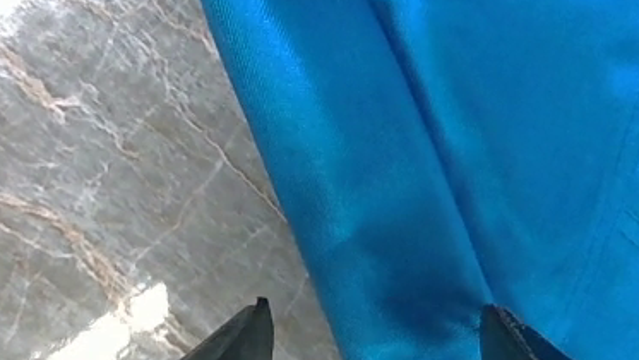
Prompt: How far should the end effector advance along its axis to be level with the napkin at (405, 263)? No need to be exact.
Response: 1 centimeter

